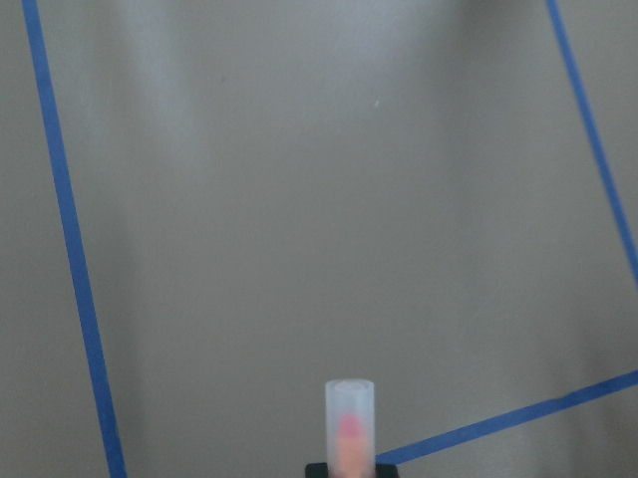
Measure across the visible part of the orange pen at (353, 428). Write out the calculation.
Real size: about 1.6 cm
Edges: (325, 429), (375, 428)
Size in the image = sqrt((375 - 325)^2 + (429 - 428)^2) = 50 px
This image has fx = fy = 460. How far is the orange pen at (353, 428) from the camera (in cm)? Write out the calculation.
Distance = focal length * real size / size in the image = 460 * 1.6 / 50 = 14.7 cm
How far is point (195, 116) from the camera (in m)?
0.391
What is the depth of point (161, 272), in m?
0.359
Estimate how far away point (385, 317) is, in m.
0.377
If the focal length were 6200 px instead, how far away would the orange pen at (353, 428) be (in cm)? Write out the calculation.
Distance = focal length * real size / size in the image = 6200 * 1.6 / 50 = 198.4 cm
